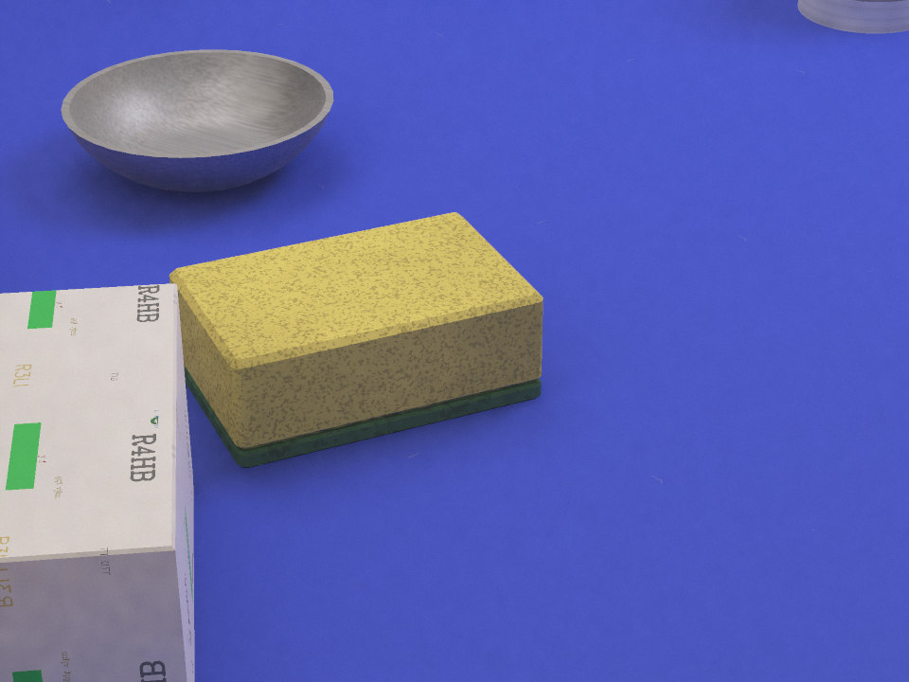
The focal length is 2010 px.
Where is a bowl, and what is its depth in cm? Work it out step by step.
Location: (198, 116)
Endpoints: (64, 120), (325, 120)
Span in pixels = 325 − 64 = 261 px
Actual span ≈ 9.8 cm
Distance = focal length × actual span ÷ span in pixels = 2010 × 9.8 ÷ 261 = 75.5 cm
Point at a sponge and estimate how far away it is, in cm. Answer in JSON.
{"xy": [356, 337], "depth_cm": 59.6}
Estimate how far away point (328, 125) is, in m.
0.82
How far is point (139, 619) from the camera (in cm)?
46.1
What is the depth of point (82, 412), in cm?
50.2
